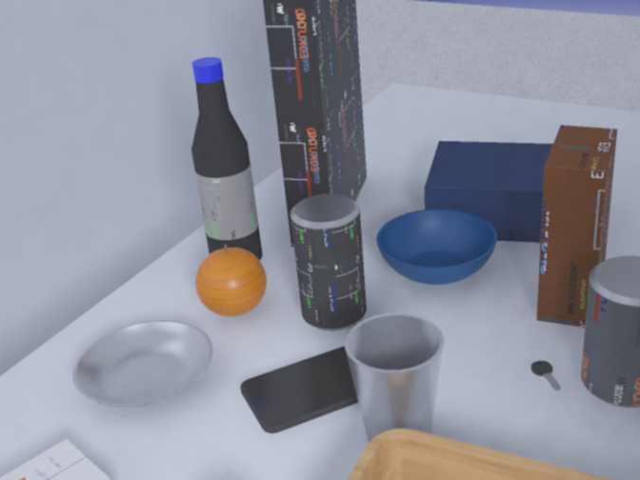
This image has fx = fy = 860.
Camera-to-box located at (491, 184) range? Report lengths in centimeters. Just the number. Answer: 95.5
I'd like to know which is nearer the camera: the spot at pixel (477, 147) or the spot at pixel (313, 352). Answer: spot at pixel (313, 352)
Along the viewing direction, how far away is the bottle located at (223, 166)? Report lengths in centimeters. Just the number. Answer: 90.3
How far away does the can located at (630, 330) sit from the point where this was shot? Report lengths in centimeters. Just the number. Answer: 67.5
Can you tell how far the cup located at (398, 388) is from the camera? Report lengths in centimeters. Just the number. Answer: 64.5
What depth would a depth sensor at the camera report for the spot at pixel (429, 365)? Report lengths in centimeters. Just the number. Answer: 64.3
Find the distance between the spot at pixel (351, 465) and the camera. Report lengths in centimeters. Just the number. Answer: 68.8
